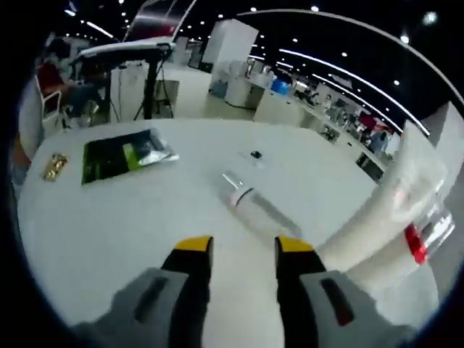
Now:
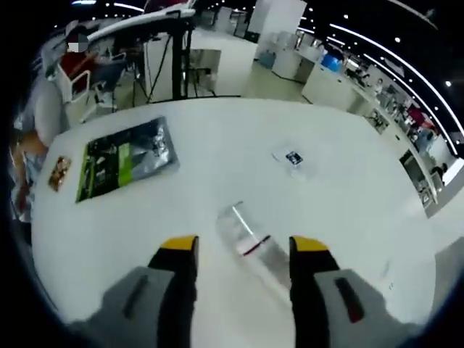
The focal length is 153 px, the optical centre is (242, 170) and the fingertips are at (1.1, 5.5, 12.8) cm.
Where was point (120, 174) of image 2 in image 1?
[128, 162]
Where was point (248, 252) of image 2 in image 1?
[238, 203]
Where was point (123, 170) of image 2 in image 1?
[130, 160]
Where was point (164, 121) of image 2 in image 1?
[157, 130]
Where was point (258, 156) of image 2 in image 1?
[232, 154]
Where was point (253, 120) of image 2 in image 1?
[224, 133]
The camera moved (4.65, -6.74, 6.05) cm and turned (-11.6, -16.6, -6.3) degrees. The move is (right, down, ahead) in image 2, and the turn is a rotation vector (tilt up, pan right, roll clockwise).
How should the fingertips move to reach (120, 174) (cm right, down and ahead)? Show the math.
Same point in image 1: (128, 162)
Lens distortion: too large to triangulate
Depth by eye ≈ 14.0 cm
Right of the camera ≈ -14.6 cm
Down from the camera ≈ 0.5 cm
Offset = (right, down, depth) − fingertips = (-14.6, 0.5, 14.0) − (1.1, 5.5, 12.8) = (-15.7, -5.0, 1.2) cm
Would closing now pinch that exact spot? no
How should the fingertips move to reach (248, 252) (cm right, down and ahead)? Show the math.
Same point in image 1: (238, 203)
Lens distortion: too large to triangulate
Depth by eye ≈ 13.0 cm
Right of the camera ≈ 0.6 cm
Down from the camera ≈ 7.9 cm
Offset = (right, down, depth) − fingertips = (0.6, 7.9, 13.0) − (1.1, 5.5, 12.8) = (-0.5, 2.4, 0.2) cm
Would closing now pinch that exact spot? no
